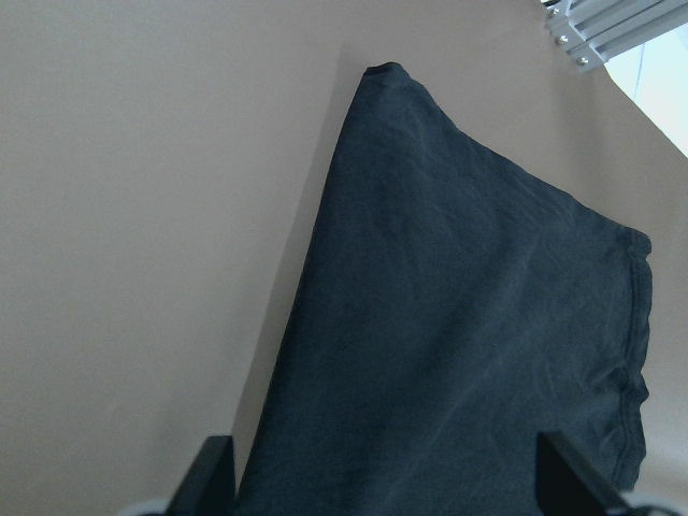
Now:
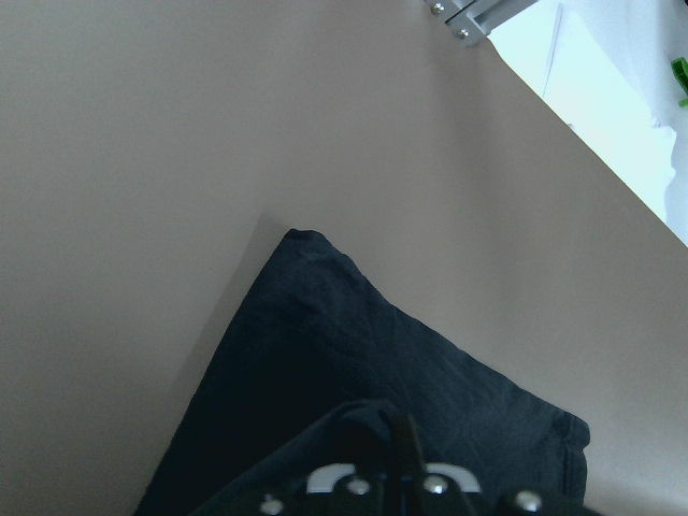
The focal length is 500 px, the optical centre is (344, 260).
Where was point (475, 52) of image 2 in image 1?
[591, 76]
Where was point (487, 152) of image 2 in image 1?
[603, 173]
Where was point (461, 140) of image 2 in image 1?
[581, 163]
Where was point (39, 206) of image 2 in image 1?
[276, 251]
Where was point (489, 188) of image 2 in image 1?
[606, 208]
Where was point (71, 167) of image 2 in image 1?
[294, 214]
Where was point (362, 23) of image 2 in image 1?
[497, 59]
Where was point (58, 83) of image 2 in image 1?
[278, 141]
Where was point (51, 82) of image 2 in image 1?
[273, 141]
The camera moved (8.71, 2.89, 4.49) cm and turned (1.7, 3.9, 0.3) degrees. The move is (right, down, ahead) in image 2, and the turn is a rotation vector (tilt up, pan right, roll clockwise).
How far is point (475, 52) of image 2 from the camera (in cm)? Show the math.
Same point in image 1: (591, 76)
Lens distortion: small
With the camera's turn undone = (591, 76) rotated by (-1.7, -3.9, -0.3) degrees = (547, 97)
Parallax in x = 547 - 475 = 72 px
Pixels from centre = 547 - 344 = 203 px
Depth = (focal length · move right - pixels from centre · move ahead) / parallax = (500 · 8.71 - 203 · 4.49) / 72 = (4355 - 911.47) / 72 = 3443.53 / 72 = 47.8 cm
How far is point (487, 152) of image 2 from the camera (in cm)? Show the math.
Same point in image 1: (603, 173)
Lens distortion: small
With the camera's turn undone = (603, 173) rotated by (-1.7, -3.9, -0.3) degrees = (560, 190)
Parallax in x = 560 - 487 = 73 px
Pixels from centre = 560 - 344 = 216 px
Depth = (focal length · move right - pixels from centre · move ahead) / parallax = (500 · 8.71 - 216 · 4.49) / 73 = (4355 - 969.84) / 73 = 3385.16 / 73 = 46.4 cm
